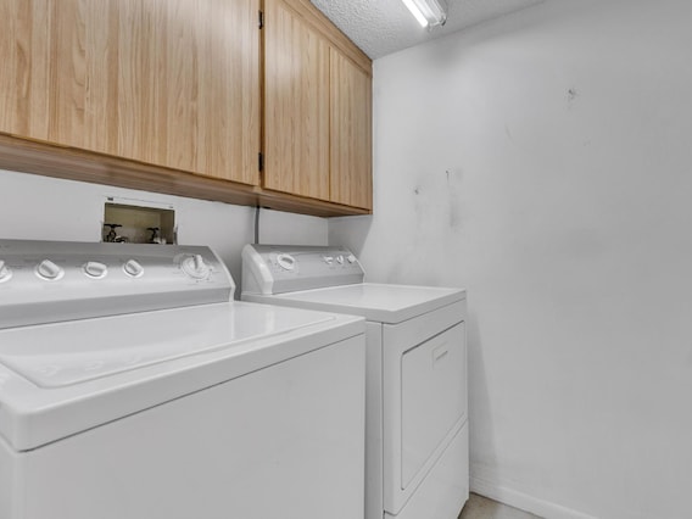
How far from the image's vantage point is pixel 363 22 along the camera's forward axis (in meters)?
1.70

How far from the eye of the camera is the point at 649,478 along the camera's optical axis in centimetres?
139

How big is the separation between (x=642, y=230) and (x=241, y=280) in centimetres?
164

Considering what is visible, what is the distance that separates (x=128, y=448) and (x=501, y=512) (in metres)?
1.74

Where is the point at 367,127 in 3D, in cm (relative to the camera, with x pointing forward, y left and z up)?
(200, -12, 74)

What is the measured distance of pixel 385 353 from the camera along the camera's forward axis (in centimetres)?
104

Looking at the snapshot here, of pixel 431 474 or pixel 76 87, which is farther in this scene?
pixel 431 474

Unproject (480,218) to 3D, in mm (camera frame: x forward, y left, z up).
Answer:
(1737, -653, 198)

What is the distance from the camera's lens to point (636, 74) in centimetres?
141

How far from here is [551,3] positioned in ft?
5.17

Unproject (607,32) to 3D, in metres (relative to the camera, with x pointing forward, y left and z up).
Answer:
(1.47, -1.08, 0.94)

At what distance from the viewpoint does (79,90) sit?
86 centimetres

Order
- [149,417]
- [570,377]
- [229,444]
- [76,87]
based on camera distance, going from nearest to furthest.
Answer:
1. [149,417]
2. [229,444]
3. [76,87]
4. [570,377]

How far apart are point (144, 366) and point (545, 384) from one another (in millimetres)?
1630

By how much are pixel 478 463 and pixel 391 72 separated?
81.9 inches

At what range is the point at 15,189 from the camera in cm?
103

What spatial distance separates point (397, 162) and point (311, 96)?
24.9 inches

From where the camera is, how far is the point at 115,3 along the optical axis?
0.91 meters

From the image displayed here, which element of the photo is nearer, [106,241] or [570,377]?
[106,241]

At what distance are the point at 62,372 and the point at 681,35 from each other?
2.12 metres

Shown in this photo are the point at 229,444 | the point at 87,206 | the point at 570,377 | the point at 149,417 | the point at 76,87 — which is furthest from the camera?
the point at 570,377

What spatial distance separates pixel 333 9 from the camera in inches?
62.9

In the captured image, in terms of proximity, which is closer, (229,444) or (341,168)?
(229,444)
